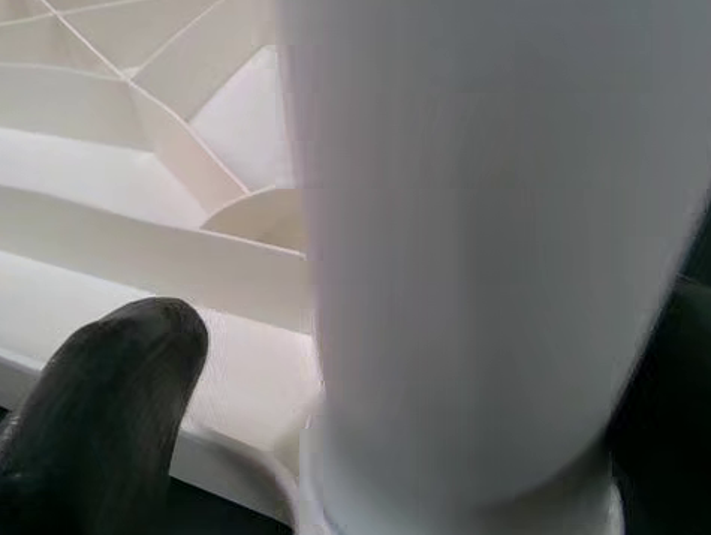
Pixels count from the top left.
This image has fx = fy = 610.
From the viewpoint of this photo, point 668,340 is 6.7 cm away.
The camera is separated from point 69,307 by 14.8 cm.
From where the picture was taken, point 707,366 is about 6.4 cm away.
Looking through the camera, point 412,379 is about 6.0 cm away.
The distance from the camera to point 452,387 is 5.9 cm.
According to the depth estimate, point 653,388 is 6.7 cm from the camera.
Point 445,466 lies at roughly 6.8 cm from the camera.
